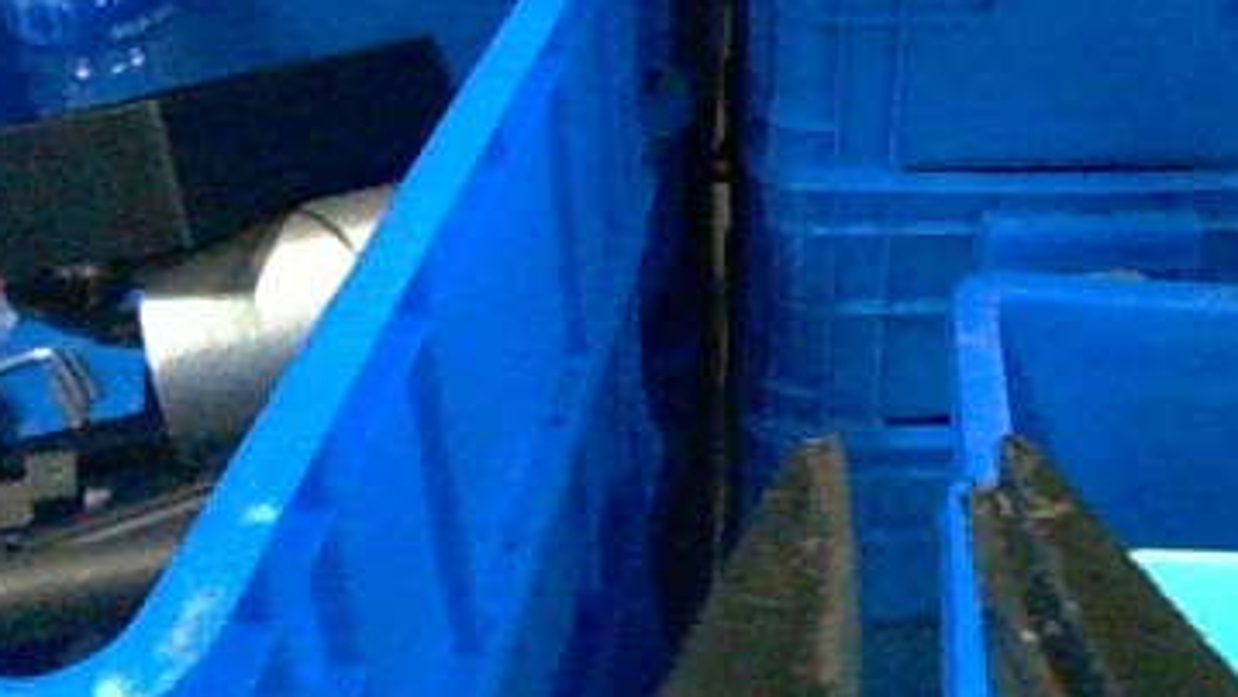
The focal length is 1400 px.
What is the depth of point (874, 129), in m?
0.636
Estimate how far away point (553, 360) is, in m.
0.497
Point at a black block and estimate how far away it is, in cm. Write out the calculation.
Position in the image: (198, 156)
Endpoints: (177, 90), (211, 245)
Span in the image = √((211 - 177)² + (245 - 90)²) = 159 px
Real span ≈ 5.1 cm
Distance from the camera = focal length · real span / span in the image = 1400 · 5.1 / 159 = 44.9 cm
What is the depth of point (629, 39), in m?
0.566
